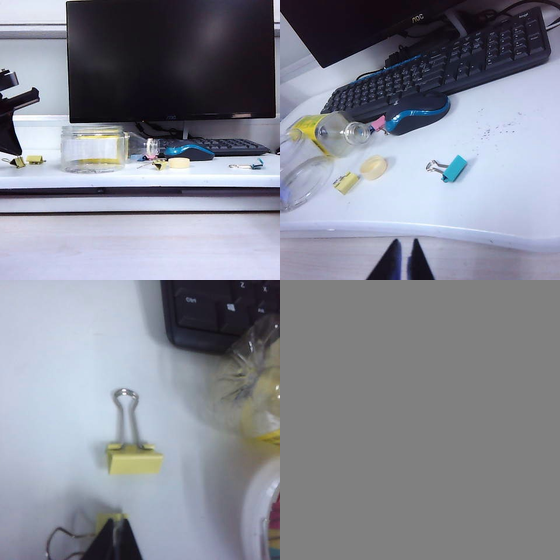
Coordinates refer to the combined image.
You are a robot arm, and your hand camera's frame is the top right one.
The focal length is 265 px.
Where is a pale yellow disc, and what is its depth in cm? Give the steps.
Position in the image: (374, 167)
Endpoints: (363, 177), (384, 157)
Apparent size = √((384 - 363)² + (177 - 157)²) = 29 px
Physical size ≈ 3.4 cm
Distance = focal length · physical size / apparent size = 265 · 3.4 / 29 = 31.1 cm
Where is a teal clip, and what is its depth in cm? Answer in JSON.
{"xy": [452, 169], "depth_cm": 24.7}
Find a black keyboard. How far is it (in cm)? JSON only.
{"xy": [447, 61], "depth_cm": 42.7}
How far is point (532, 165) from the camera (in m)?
0.22
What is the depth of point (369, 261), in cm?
30.3
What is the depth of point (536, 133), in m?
0.25
